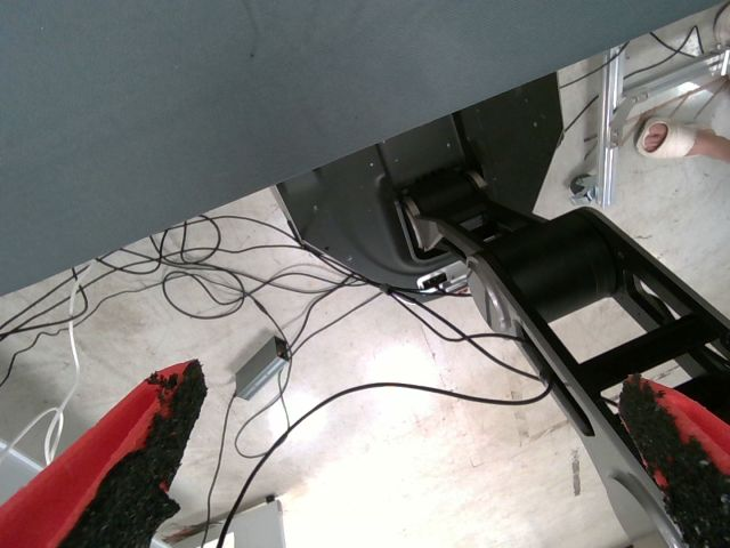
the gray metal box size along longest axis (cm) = 24
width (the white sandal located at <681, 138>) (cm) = 17
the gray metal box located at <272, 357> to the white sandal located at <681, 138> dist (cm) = 149
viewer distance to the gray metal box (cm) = 149
